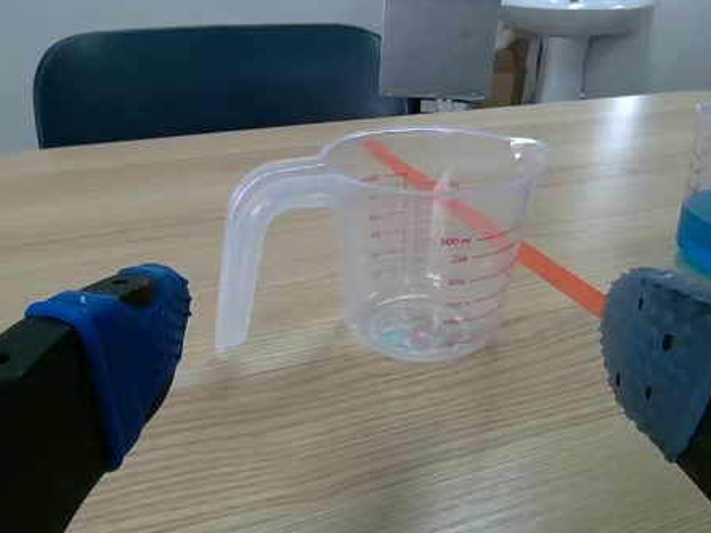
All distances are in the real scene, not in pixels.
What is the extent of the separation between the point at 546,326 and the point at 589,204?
7.50 inches

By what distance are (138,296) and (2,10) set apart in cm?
93.9

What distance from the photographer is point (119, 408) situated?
0.100 m

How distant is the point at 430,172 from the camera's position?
1.016 ft

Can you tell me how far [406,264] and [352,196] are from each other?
0.117 feet

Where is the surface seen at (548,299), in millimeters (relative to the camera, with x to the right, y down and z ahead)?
(104, 18, 346)

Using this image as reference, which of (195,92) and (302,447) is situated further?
(195,92)

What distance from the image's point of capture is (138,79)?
2.308ft

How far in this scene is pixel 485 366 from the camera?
0.946ft

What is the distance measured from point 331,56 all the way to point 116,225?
17.96 inches

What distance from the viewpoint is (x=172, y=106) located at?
2.357 ft

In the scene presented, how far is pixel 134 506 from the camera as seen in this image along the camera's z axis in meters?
0.209

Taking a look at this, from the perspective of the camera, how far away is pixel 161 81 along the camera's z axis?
714 millimetres

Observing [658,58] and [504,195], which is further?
[658,58]

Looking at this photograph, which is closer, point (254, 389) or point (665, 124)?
point (254, 389)

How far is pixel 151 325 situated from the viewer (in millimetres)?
107

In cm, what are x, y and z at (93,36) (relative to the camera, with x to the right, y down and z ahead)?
(-28.3, -24.9, 68.4)

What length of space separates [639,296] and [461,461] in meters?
0.140

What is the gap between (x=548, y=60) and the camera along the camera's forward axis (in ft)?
8.594

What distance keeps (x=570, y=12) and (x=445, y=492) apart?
2.588 meters

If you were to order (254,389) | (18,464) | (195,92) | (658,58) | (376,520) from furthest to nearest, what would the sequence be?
(658,58) > (195,92) > (254,389) > (376,520) > (18,464)

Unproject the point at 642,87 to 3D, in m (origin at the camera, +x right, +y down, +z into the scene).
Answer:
(1.190, -0.740, 2.685)

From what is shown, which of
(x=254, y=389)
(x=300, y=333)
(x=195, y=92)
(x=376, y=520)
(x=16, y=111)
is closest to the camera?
(x=376, y=520)
